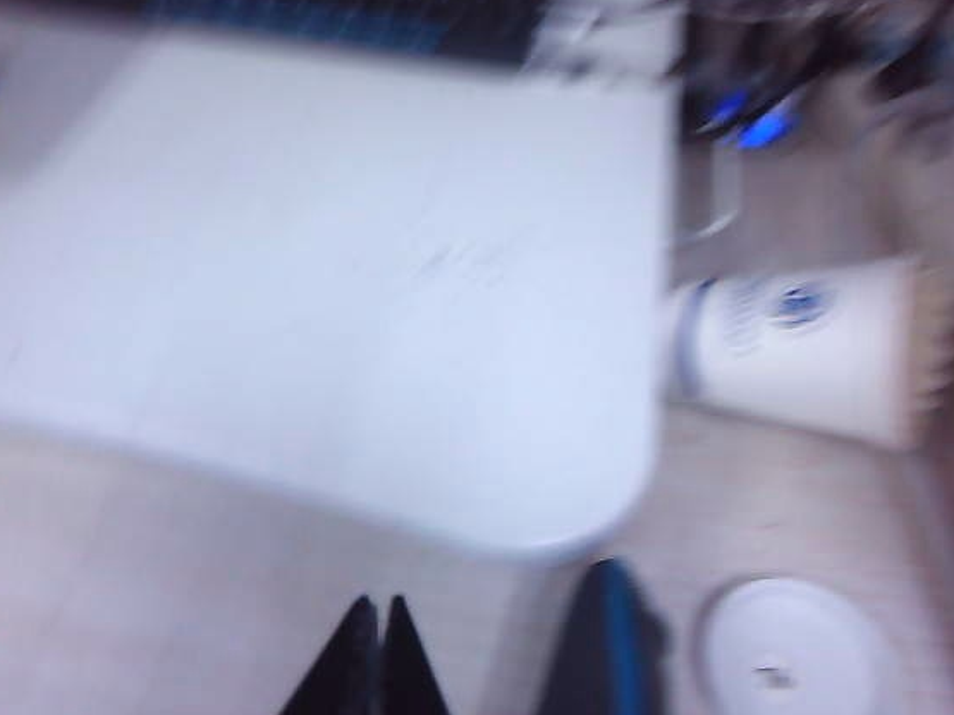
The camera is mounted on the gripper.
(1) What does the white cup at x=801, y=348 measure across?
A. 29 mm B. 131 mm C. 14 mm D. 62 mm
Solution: D
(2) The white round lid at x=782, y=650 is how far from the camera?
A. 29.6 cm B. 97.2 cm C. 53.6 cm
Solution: A
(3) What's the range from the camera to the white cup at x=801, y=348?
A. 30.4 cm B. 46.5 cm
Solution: A
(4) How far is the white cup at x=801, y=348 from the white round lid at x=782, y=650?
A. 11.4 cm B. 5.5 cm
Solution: A
